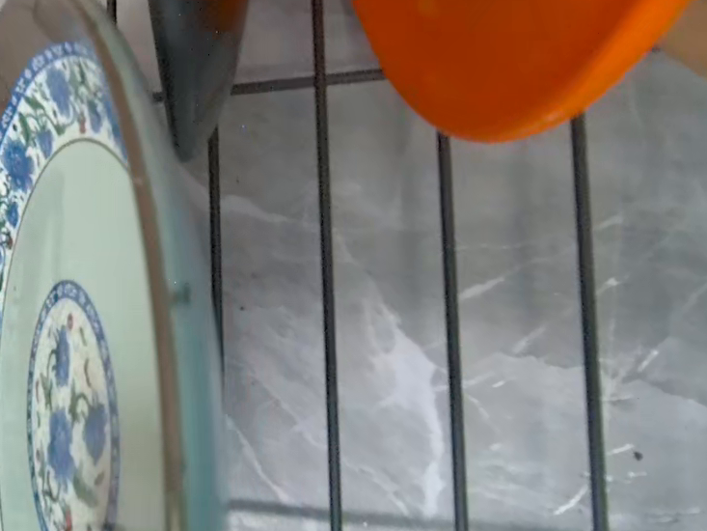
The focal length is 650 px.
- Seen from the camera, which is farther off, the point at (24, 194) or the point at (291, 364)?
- the point at (291, 364)
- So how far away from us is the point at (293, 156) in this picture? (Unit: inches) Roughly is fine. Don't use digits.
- seven inches
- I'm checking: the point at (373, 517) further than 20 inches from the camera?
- nope
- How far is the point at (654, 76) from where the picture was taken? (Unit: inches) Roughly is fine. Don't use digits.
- seven inches
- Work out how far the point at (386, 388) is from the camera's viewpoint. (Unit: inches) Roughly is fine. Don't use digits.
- seven inches
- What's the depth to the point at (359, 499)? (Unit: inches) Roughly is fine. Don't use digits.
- seven inches
